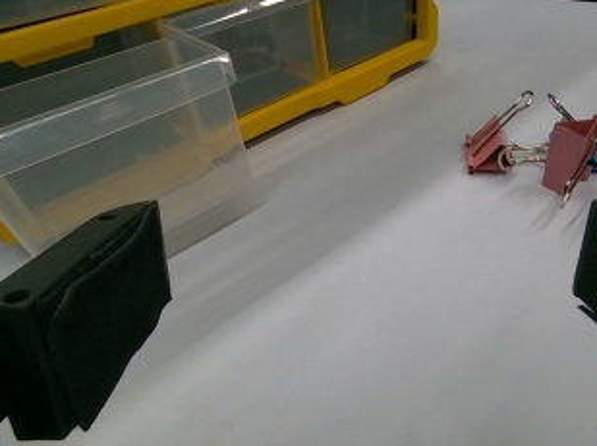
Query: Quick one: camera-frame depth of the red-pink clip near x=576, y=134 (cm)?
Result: 23.3 cm from the camera.
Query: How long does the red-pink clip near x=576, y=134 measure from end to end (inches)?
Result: Around 1.7 in, longest side.
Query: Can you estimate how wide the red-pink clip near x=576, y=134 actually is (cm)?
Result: Roughly 2.3 cm.
